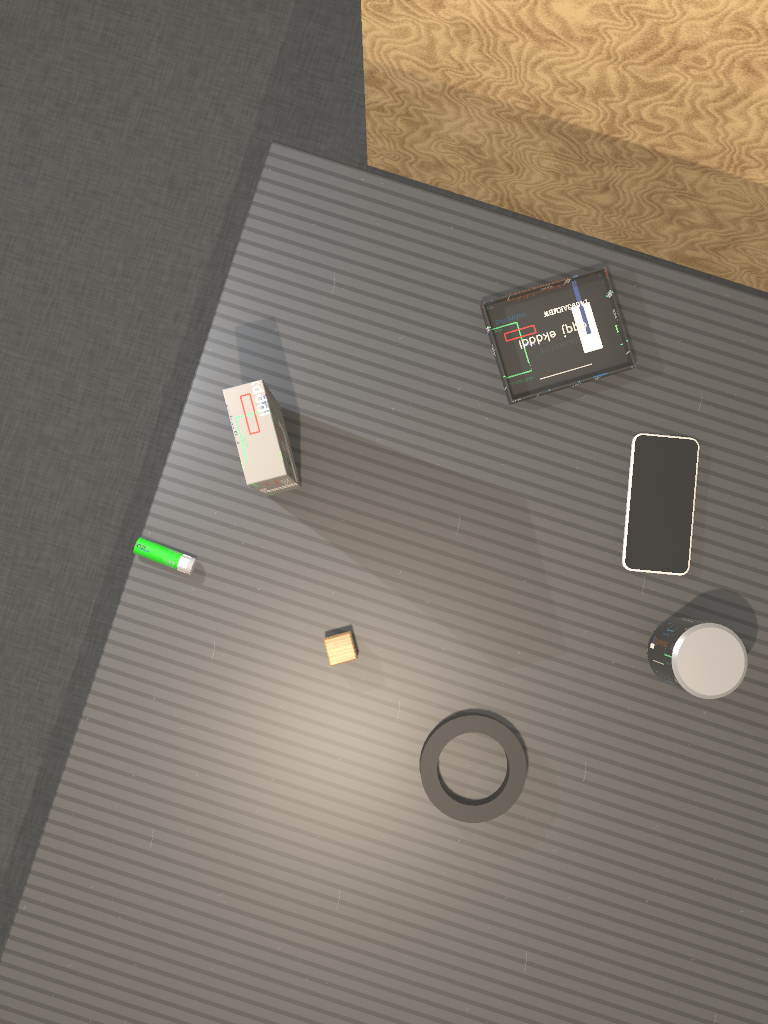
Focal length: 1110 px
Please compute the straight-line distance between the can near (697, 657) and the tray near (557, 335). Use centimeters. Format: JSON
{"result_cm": 37.3}
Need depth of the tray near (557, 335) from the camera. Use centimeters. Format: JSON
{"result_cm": 120.1}
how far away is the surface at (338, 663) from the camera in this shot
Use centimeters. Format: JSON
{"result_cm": 116.0}
